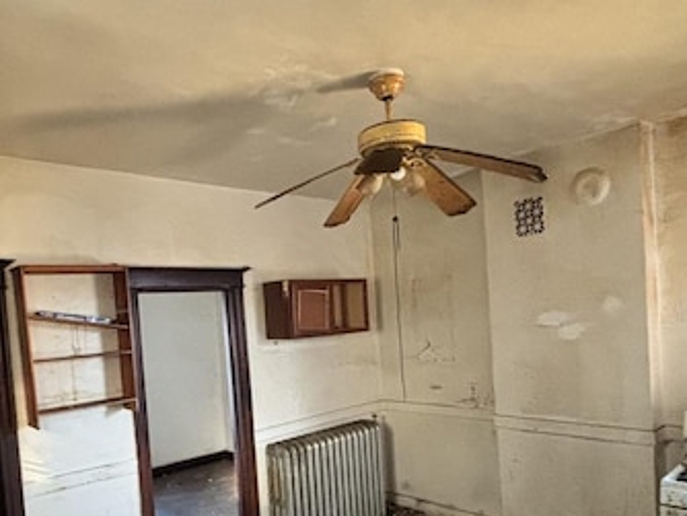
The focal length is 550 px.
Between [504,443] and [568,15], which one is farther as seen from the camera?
[504,443]

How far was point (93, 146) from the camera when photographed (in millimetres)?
2751

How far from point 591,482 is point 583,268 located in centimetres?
127

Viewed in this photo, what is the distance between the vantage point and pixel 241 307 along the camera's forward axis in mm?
3682

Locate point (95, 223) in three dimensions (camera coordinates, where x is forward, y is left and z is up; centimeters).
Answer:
(303, 141, 19)

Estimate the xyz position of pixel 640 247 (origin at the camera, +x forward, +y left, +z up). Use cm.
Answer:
(332, -157, 1)

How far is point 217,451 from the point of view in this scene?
617 centimetres

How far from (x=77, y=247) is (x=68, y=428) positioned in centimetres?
100

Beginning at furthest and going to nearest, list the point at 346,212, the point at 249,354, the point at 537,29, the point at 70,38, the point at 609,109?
the point at 249,354 → the point at 609,109 → the point at 346,212 → the point at 537,29 → the point at 70,38

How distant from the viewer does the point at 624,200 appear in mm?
3384

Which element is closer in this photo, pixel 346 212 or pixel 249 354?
pixel 346 212

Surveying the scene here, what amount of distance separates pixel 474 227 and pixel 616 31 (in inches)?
80.2

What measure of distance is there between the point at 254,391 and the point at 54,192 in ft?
5.84

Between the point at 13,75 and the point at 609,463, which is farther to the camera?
the point at 609,463

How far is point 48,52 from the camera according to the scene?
1.86 meters

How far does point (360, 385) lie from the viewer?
4.49m

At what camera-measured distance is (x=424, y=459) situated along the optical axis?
4373 mm

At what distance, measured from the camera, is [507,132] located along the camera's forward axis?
331cm

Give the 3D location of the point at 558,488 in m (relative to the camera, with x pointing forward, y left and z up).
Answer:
(3.51, -1.32, -1.47)

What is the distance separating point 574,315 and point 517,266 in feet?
1.51

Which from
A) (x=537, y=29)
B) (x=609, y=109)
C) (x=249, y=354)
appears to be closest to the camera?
(x=537, y=29)

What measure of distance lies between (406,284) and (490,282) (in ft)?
2.74

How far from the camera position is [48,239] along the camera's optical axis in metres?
2.82
